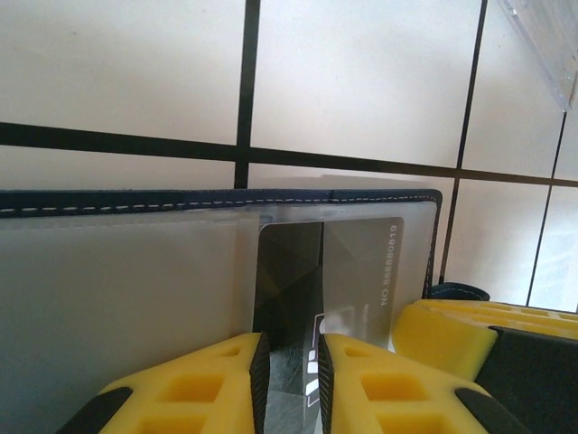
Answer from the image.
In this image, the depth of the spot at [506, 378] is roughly 0.088 meters.
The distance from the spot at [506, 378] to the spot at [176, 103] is 0.103 meters.
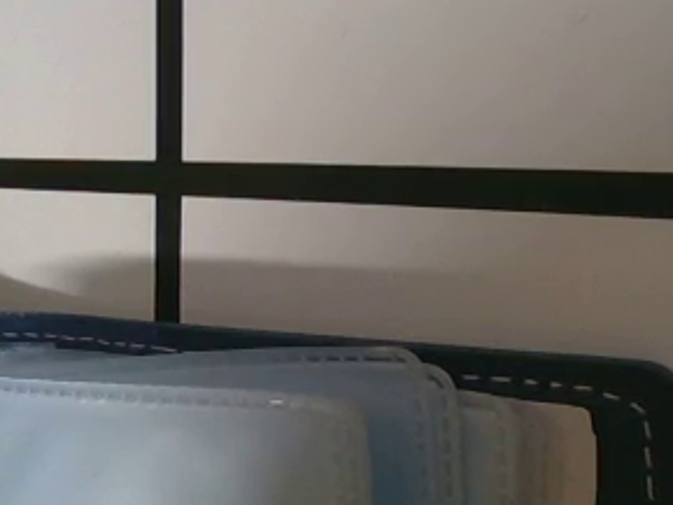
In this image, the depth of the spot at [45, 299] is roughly 0.120 meters.
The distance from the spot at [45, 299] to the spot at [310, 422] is 0.051 meters.
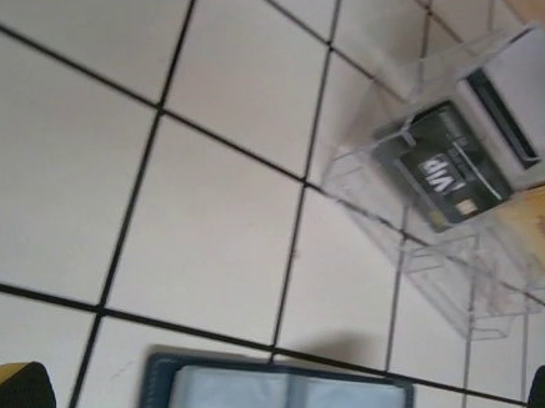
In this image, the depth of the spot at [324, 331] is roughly 0.296 meters.
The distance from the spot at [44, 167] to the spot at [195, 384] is 0.119 meters.
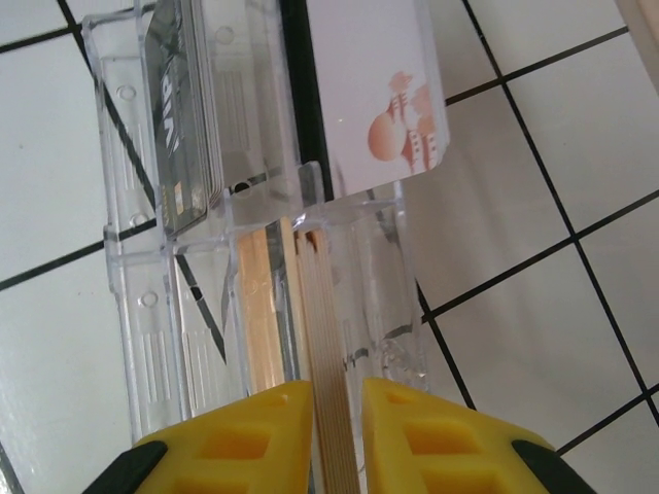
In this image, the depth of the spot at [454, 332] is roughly 0.212 meters.
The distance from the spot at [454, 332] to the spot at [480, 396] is 0.036 meters.
